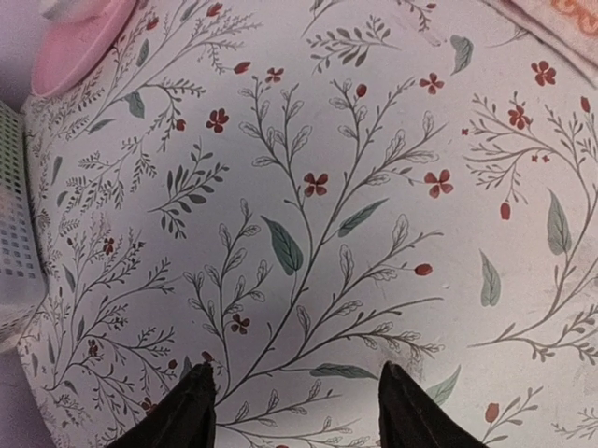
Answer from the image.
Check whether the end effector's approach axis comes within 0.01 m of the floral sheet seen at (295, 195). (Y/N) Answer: N
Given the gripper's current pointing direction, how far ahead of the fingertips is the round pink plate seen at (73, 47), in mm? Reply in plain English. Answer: Along where the gripper points, the separation between its tips and the round pink plate seen at (73, 47) is 283 mm.
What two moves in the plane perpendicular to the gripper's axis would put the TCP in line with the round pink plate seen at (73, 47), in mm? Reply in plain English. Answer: To line the gripper up with the round pink plate seen at (73, 47) in its own frame, it should move 273 mm left and 155 mm up.
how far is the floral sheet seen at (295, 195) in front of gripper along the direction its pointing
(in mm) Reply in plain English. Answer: For the fingertips to be even with the floral sheet seen at (295, 195), the arm must advance 94 mm.
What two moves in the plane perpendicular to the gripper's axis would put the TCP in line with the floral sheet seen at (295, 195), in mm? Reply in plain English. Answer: Aligning the claw with the floral sheet seen at (295, 195) in the end effector's frame takes 1 mm left and 27 mm up.
